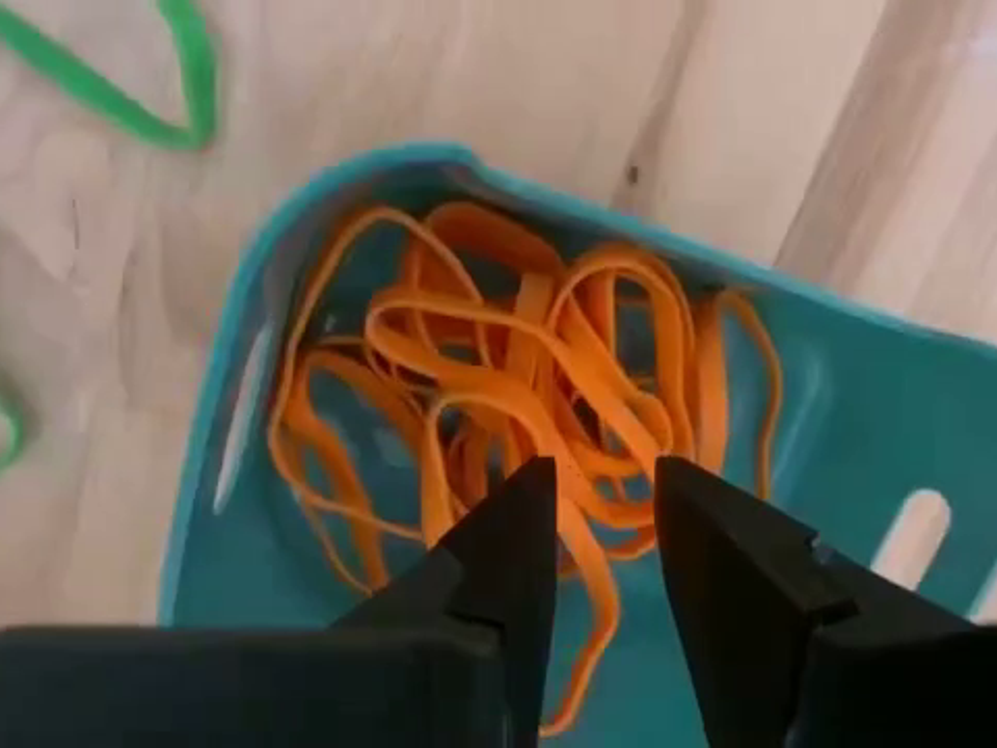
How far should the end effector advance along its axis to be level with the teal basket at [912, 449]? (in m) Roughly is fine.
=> About 0.06 meters
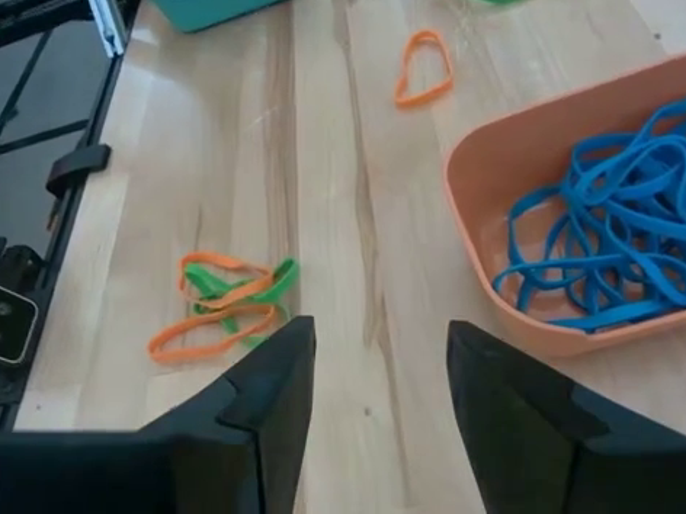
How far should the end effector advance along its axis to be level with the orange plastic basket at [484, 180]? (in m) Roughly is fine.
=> About 0.13 meters
